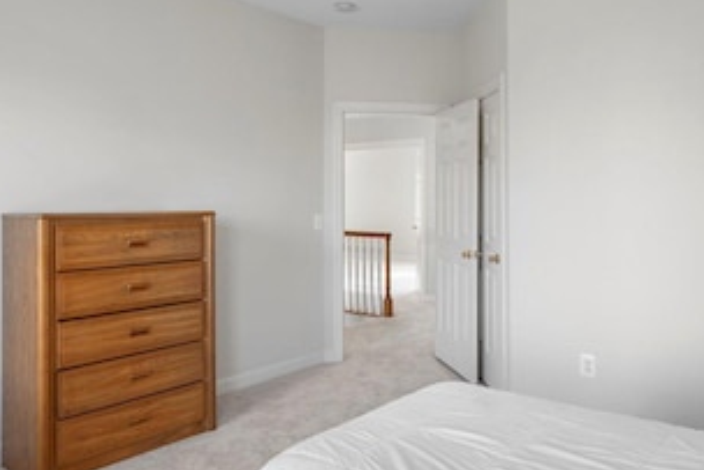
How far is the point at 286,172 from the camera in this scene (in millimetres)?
4178

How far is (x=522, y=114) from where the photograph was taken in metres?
3.16

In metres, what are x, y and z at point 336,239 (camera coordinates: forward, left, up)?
(4.47, 0.08, -0.02)

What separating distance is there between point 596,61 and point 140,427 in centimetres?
290

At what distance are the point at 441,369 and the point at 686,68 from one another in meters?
2.64

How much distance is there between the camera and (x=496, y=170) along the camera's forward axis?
3.46m

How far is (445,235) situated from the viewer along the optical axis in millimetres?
4228

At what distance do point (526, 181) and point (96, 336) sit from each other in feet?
7.47

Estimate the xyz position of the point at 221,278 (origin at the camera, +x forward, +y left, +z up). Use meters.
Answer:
(3.88, 0.80, -0.27)

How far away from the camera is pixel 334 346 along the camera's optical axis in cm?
453

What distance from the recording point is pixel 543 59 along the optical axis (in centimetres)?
305

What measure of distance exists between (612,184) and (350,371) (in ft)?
7.59

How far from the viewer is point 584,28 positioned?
289 cm

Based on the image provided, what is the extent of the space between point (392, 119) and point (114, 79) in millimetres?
5129

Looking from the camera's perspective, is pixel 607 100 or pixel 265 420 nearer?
pixel 607 100

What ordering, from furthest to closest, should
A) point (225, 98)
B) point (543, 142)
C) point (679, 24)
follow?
point (225, 98), point (543, 142), point (679, 24)

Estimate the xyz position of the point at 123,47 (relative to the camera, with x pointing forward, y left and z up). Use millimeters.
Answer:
(3320, 1219, 1041)

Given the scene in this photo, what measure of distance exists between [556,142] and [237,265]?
7.12 feet

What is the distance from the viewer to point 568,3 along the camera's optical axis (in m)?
2.93

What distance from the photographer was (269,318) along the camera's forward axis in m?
4.16

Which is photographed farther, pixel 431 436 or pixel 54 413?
pixel 54 413

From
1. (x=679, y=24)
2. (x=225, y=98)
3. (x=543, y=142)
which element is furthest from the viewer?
(x=225, y=98)

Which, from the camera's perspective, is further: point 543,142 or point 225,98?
point 225,98
